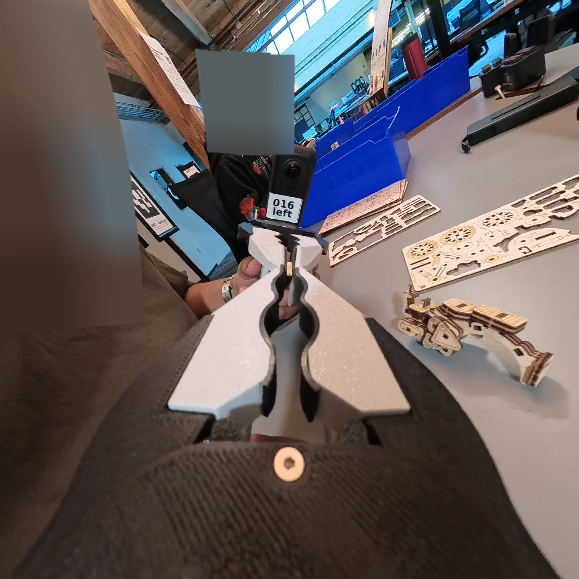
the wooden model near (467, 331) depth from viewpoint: 16.2cm
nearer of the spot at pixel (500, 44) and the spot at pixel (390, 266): the spot at pixel (390, 266)
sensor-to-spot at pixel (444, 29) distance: 121.0cm
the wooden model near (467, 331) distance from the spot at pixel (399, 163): 42.1cm
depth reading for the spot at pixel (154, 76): 161.3cm
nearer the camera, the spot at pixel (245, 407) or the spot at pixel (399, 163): the spot at pixel (245, 407)
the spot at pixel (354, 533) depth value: 4.1cm
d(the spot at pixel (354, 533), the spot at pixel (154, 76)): 227.5cm
